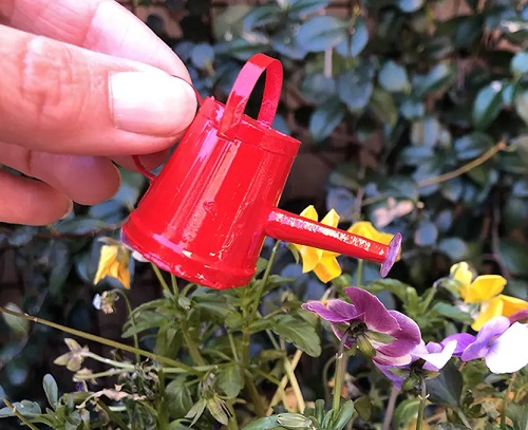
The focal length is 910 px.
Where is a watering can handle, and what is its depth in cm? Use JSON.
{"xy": [247, 90], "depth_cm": 14.5}
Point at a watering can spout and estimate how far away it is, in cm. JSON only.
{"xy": [331, 239], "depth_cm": 15.1}
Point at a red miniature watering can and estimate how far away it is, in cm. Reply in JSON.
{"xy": [231, 193], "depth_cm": 15.1}
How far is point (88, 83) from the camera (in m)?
0.138
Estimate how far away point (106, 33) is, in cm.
18.3
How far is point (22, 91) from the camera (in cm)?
13.4
